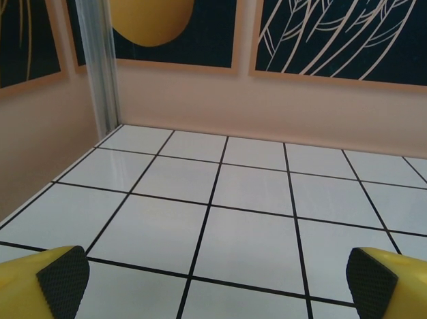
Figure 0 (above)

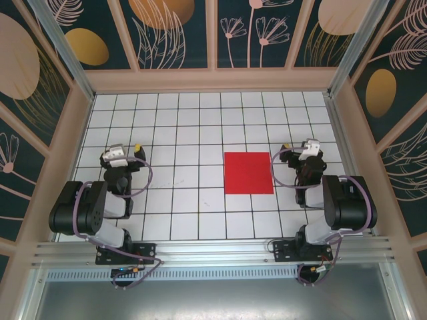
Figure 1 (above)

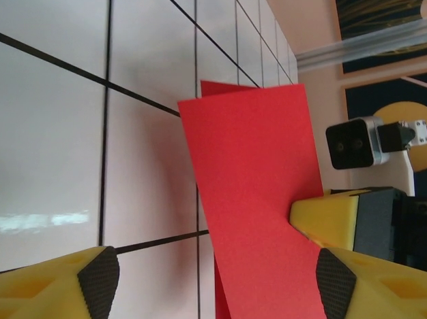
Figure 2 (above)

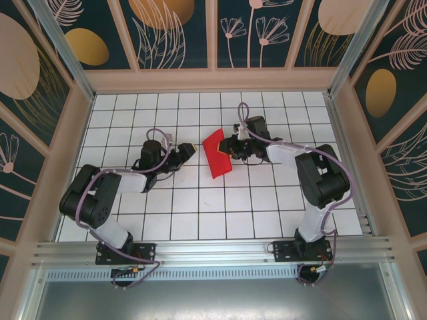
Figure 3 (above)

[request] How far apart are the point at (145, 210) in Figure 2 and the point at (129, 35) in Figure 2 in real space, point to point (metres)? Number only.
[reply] 0.120
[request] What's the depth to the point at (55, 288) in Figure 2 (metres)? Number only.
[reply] 0.064
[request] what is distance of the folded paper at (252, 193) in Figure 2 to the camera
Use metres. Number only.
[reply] 0.168
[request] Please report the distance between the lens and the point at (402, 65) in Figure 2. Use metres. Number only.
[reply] 0.679
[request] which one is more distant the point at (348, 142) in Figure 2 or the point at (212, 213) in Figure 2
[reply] point at (348, 142) in Figure 2
